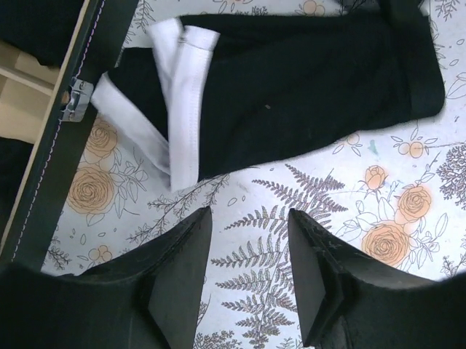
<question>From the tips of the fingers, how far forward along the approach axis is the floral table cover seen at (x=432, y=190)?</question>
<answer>~7.0 centimetres</answer>
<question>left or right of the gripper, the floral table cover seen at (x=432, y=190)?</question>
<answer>right</answer>
